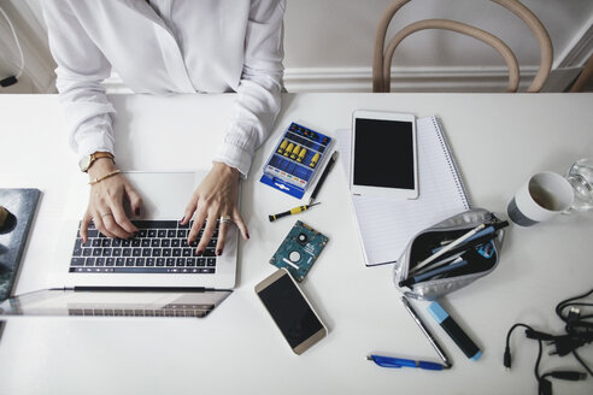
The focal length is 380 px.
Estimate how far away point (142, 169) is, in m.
0.81
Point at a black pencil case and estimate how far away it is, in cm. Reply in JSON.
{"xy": [452, 273], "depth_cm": 63.4}
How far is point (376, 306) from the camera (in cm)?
68.7
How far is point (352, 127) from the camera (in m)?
0.83
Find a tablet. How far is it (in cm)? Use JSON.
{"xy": [383, 154], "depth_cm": 79.4}
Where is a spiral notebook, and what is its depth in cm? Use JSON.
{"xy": [407, 213], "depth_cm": 74.6}
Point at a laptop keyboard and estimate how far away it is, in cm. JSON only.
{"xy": [145, 251], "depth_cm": 72.4}
